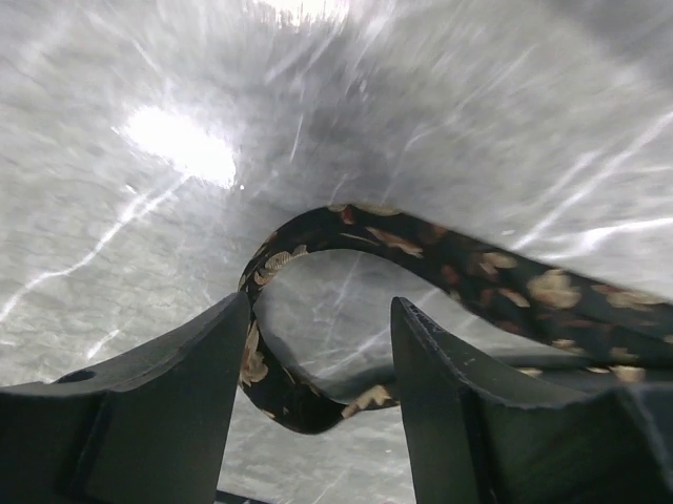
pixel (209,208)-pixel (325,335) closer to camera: pixel (209,208)
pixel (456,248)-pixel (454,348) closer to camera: pixel (454,348)
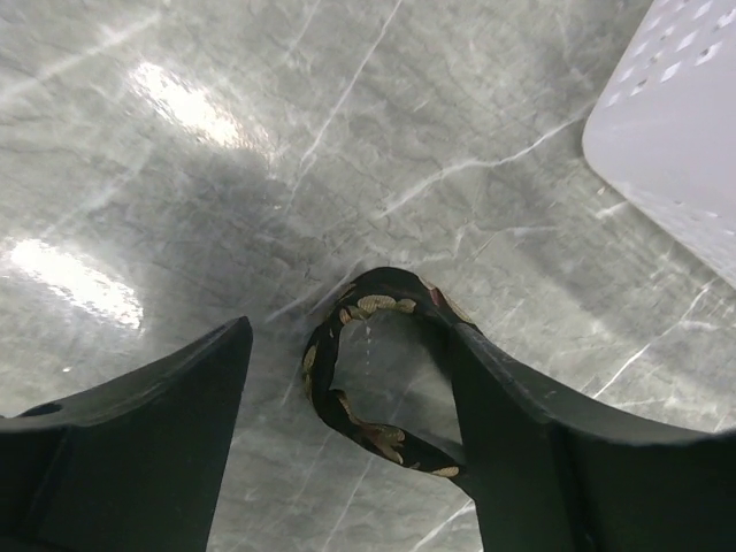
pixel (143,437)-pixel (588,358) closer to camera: pixel (143,437)
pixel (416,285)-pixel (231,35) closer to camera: pixel (231,35)
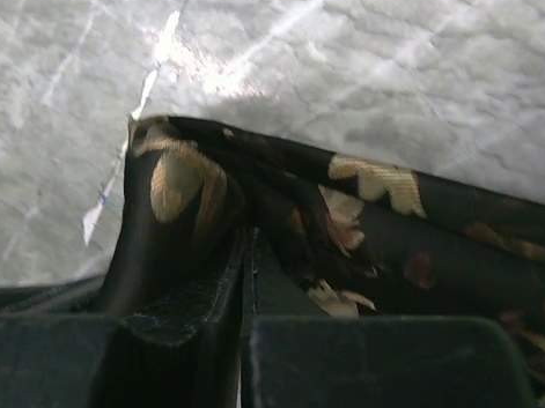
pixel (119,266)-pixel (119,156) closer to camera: pixel (119,266)
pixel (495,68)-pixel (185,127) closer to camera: pixel (495,68)
